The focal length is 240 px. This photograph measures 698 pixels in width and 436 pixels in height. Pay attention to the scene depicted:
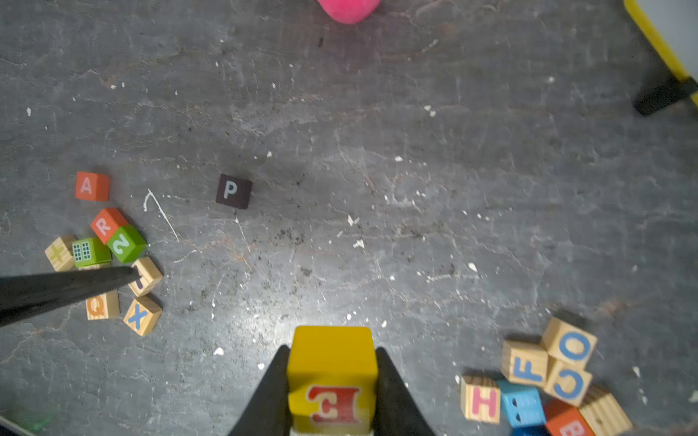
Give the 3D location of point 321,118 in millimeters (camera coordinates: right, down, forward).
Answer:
(-15, -98, 258)

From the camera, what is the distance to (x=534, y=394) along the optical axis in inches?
8.48

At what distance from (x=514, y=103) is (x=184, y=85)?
349 mm

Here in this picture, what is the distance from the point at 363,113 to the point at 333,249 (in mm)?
135

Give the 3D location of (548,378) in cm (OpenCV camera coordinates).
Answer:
(19.1, 13.4, 21.9)

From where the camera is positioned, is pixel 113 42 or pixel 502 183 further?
pixel 113 42

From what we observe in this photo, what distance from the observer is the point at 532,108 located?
0.751ft

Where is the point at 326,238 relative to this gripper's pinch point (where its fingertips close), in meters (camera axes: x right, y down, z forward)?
(-0.011, -0.031, 0.164)

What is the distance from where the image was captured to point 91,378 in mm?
306

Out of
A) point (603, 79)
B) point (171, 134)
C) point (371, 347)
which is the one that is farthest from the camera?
point (171, 134)

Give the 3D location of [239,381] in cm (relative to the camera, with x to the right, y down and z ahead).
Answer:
(-10.9, 17.2, 27.6)

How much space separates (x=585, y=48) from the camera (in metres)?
0.222

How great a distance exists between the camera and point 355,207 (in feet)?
0.835

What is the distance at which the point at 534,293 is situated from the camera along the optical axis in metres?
0.231

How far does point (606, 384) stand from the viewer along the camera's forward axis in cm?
22.3

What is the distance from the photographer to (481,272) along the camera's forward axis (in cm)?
23.8

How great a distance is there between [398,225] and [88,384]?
1.389 feet

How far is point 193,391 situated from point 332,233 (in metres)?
0.239

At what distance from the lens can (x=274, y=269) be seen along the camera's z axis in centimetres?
26.8

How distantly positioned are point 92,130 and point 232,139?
187 mm

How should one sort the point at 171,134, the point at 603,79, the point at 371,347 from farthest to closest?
the point at 171,134
the point at 603,79
the point at 371,347

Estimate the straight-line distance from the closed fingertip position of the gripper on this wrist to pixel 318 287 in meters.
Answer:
0.169

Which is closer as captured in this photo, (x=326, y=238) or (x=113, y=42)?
(x=326, y=238)

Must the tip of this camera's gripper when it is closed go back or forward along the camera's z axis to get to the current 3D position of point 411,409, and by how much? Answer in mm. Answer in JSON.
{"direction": "back", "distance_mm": 32}

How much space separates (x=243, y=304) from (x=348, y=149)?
0.645 feet

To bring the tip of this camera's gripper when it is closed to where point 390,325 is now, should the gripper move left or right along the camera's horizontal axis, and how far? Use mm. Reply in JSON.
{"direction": "right", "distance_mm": 56}
